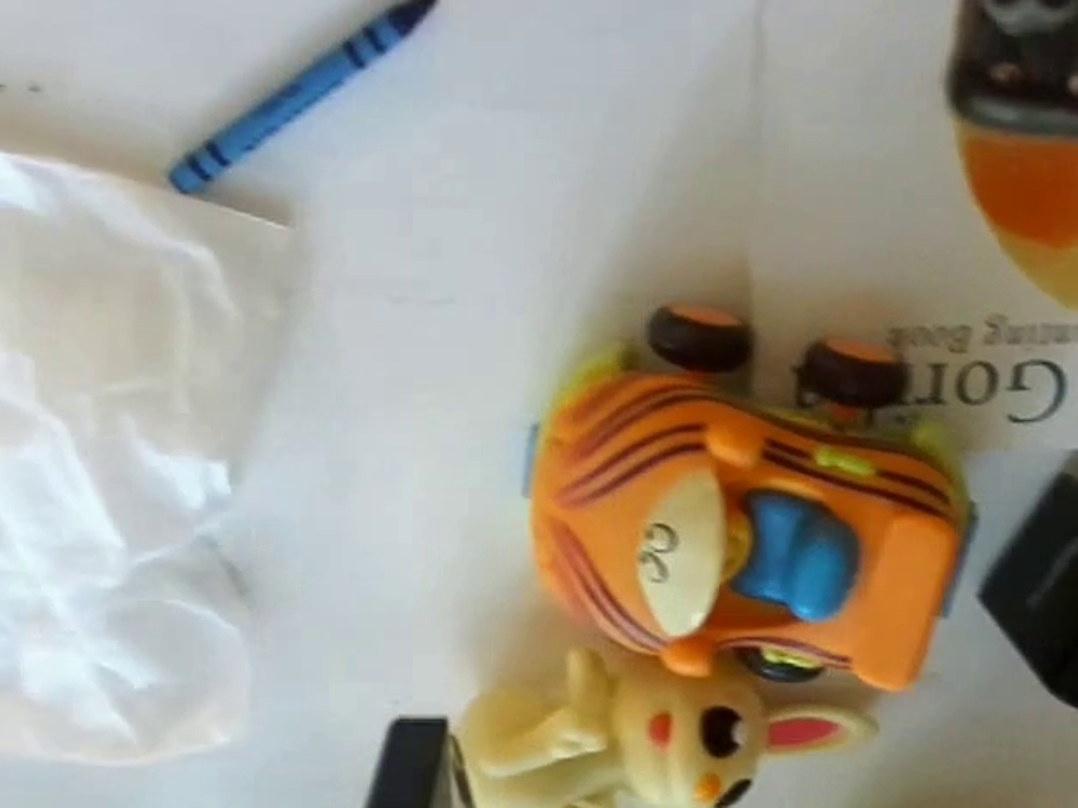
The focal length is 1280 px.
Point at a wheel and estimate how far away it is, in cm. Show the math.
Location: (695, 335)
Edges: (649, 334), (751, 345)
Apparent span = √((751 − 649)² + (345 − 334)²) = 103 px
Real span ≈ 2.7 cm
Depth = focal length × real span / apparent span = 1280 × 2.7 / 103 = 33.6 cm
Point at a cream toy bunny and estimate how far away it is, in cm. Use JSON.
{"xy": [657, 735], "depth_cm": 37.1}
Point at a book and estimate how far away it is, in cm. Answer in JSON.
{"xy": [1059, 126], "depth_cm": 33.2}
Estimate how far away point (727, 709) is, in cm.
37.2
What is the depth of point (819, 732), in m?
0.410
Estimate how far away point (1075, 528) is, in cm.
36.1
